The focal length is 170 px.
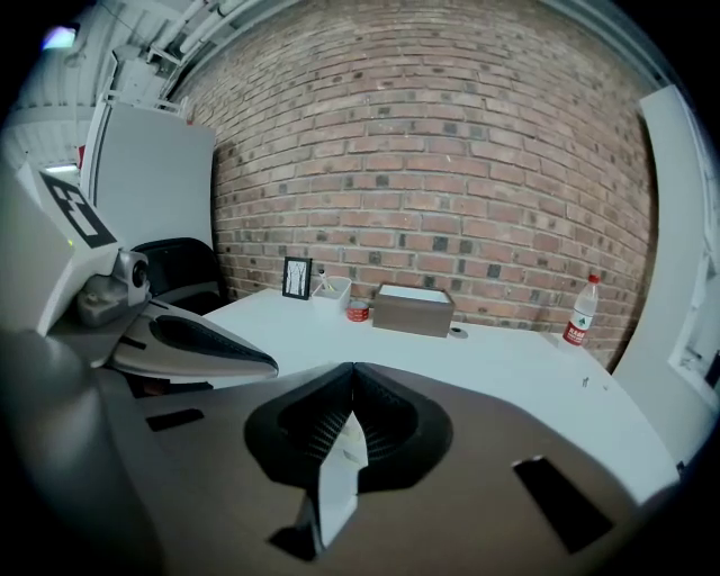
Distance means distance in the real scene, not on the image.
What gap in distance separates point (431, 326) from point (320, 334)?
0.277 m

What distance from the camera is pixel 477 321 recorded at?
1.559ft

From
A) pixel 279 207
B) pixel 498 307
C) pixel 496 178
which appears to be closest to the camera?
pixel 496 178

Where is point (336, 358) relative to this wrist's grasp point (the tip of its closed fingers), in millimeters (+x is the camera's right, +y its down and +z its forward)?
(-36, 99, 221)

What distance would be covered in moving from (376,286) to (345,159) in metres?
0.415

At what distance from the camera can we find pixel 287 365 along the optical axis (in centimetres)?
29.6

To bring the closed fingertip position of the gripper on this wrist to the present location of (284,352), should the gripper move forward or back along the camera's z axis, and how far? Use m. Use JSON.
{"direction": "forward", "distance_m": 0.222}

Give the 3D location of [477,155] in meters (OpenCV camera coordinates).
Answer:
(0.334, -0.358, 0.349)

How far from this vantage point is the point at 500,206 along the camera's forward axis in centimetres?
37.1

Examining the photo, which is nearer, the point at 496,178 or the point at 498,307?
the point at 496,178

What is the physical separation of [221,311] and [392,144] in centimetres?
73.6

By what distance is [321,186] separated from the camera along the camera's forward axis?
0.503 m

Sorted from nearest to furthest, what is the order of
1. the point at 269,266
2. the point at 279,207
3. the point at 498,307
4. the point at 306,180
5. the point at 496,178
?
the point at 496,178 < the point at 498,307 < the point at 306,180 < the point at 279,207 < the point at 269,266

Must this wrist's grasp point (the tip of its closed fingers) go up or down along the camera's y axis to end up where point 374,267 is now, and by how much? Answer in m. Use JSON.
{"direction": "up", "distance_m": 0.105}

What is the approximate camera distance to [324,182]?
1.631 feet

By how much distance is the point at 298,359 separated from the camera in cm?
31.5

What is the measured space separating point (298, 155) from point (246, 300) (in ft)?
1.801

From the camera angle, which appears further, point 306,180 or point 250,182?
point 250,182

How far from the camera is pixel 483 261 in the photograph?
1.403 feet

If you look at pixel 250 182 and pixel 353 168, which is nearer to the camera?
pixel 353 168

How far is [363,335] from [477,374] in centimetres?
26.5

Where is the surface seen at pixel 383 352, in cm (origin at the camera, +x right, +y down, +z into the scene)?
(5.4, 14.9, 34.8)

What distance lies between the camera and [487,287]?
0.442 m

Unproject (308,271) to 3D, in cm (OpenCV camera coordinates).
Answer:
(-17.2, -4.2, 58.2)

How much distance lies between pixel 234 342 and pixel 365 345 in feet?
0.988

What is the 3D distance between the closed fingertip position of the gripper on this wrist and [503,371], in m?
0.377

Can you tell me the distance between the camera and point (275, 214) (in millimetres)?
581
